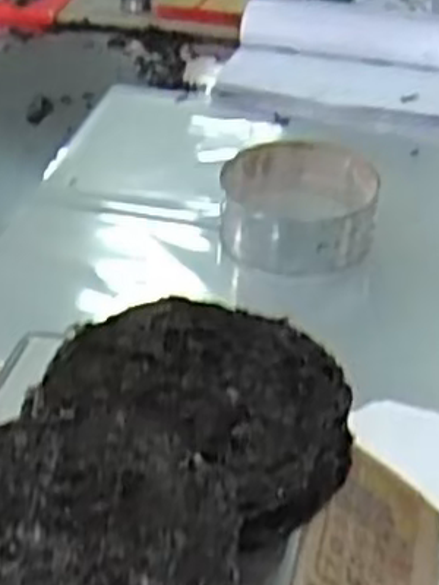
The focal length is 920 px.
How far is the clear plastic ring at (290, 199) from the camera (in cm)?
123.1
